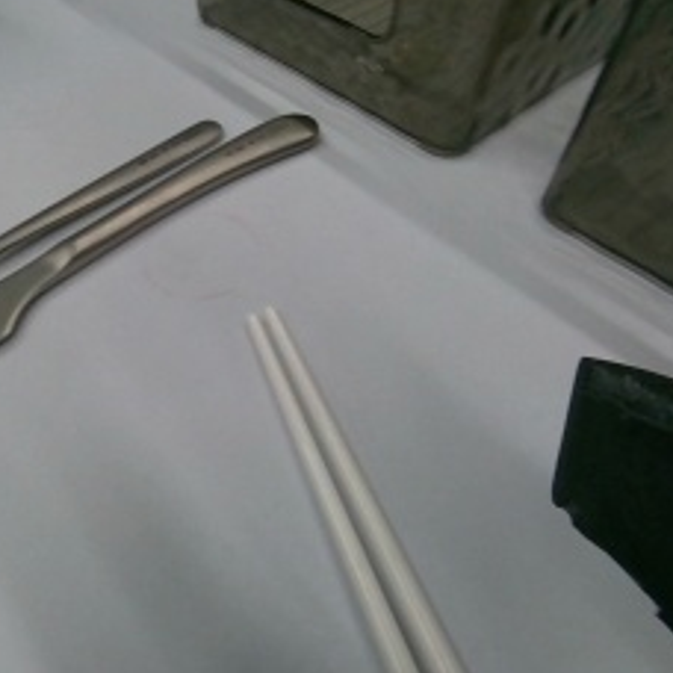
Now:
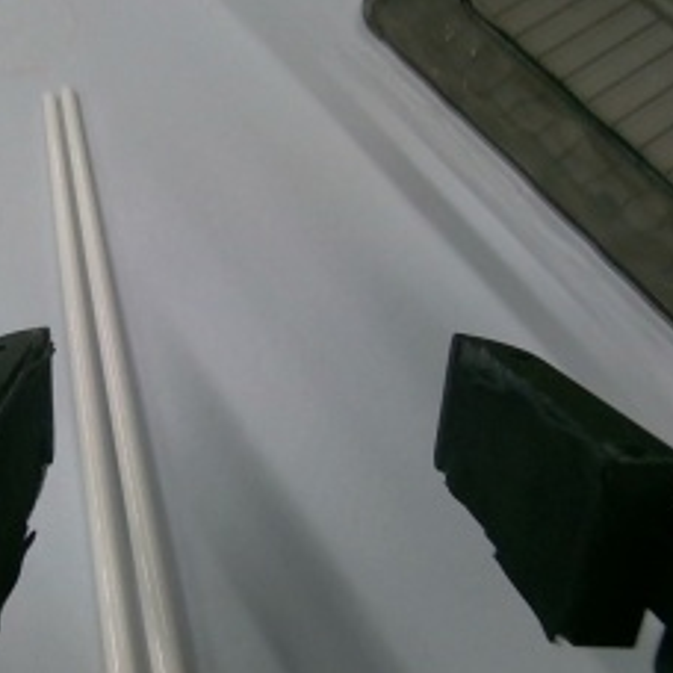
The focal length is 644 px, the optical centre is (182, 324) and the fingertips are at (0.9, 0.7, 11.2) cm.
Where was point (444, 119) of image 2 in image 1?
[668, 304]
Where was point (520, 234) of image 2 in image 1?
out of view
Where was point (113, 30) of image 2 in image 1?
[297, 248]
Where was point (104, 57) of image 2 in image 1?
[297, 274]
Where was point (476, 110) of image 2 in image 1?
out of view
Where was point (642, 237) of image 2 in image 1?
out of view
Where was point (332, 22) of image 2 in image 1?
[514, 221]
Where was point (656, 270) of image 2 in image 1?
out of view
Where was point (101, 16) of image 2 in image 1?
[281, 235]
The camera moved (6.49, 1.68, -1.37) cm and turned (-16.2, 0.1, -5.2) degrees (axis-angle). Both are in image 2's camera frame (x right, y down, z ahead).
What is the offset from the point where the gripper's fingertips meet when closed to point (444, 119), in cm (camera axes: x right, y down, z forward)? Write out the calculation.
In image 1: (668, 304)
Lens distortion: small
Corrected for the turn = (668, 304) rotated by (16.2, -0.1, 5.2) degrees = (694, 163)
Shift in x = 694 - 444 = 250 px
Pixels from centre = 694 - 182 = 512 px
Depth = (focal length * move right - pixels from centre * move ahead) / shift = (644 * 6.49 - 512 * (-1.37)) / 250 = (4179.56 - (-701.44)) / 250 = 4881 / 250 = 19.5 cm
Right of the camera = (x - centre x) * depth / focal length = (444 - 182) * 19.5 / 644 = 7.9 cm
Down from the camera = (y - centre y) * depth / focal length = (119 - 324) * 19.5 / 644 = -6.2 cm
Offset = (right, down, depth) - fingertips = (7.9, -6.2, 19.5) - (0.9, 0.7, 11.2) = (7.0, -6.9, 8.3) cm
If I closed now, would that point be between the fingertips? no
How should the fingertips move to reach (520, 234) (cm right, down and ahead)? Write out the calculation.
In image 1: out of view, so can't triangulate
Estimated depth ~ 17.6 cm
Right of the camera = (x - centre x) * depth / focal length = (520 - 182) * 17.6 / 644 = 9.2 cm
Down from the camera = (y - centre y) * depth / focal length = (234 - 324) * 17.6 / 644 = -2.5 cm
Offset = (right, down, depth) - fingertips = (9.2, -2.5, 17.6) - (0.9, 0.7, 11.2) = (8.3, -3.2, 6.4) cm
If I closed now, would that point be between the fingertips? no
